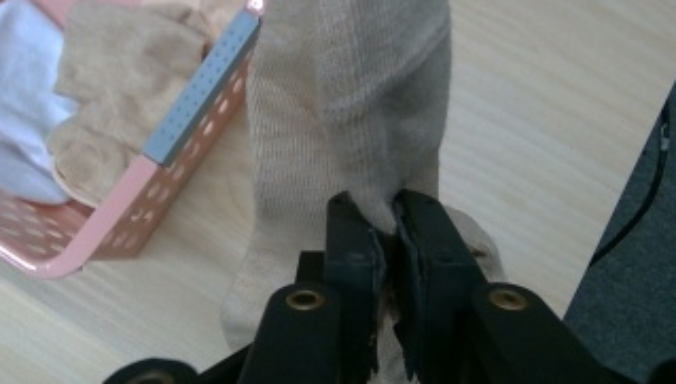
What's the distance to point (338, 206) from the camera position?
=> Roughly 101 millimeters
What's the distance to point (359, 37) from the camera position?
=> Roughly 83 millimeters
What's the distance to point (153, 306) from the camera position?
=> Roughly 267 millimeters
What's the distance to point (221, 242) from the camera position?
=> Roughly 274 millimeters
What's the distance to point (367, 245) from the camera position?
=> Roughly 84 millimeters
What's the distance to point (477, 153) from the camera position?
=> Roughly 286 millimeters
